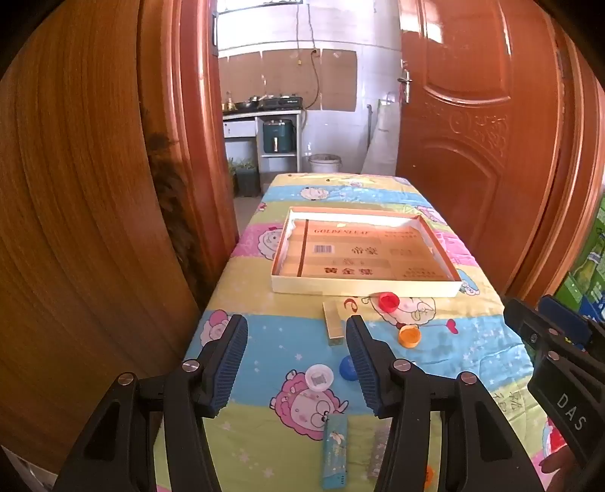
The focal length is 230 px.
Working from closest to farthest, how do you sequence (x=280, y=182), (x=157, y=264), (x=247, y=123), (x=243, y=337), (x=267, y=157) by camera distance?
(x=243, y=337)
(x=157, y=264)
(x=280, y=182)
(x=247, y=123)
(x=267, y=157)

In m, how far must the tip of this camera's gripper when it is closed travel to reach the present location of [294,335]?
0.165

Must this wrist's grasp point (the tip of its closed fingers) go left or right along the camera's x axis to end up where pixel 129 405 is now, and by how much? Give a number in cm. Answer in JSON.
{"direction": "left", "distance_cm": 5.4}

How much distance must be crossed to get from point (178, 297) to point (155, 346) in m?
0.079

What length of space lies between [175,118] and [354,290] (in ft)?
1.124

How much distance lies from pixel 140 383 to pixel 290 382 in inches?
7.80

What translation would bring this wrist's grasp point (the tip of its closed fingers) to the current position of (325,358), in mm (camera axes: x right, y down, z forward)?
(31, 82, 126)

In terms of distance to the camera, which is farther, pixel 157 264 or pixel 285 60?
pixel 285 60

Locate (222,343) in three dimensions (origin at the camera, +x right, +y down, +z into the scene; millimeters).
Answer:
(-32, 35, 90)

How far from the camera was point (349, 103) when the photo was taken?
1.834 m

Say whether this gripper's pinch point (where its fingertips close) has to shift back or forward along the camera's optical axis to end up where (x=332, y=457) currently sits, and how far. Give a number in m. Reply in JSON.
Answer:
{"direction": "forward", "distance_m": 0.025}

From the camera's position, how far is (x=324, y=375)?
239 mm

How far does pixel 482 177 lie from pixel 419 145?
1.325 feet

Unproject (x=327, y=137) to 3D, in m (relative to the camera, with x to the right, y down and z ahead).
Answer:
(0.275, -1.175, 2.040)

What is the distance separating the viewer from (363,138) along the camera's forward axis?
2026 mm

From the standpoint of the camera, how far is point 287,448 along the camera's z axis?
6.76 inches

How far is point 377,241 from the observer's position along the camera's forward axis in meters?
0.444

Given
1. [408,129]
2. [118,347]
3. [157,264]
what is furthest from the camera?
[408,129]

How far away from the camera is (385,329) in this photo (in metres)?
0.284

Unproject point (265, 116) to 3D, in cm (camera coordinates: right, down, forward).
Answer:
(-26.8, -113.4, 159.5)

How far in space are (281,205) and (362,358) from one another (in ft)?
1.776

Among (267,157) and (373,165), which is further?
(267,157)

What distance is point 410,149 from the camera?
0.977m

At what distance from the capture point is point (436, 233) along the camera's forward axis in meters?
0.464

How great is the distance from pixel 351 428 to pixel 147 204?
0.314m

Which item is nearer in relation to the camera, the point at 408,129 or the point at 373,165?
the point at 408,129

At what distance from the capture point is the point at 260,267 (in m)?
0.392
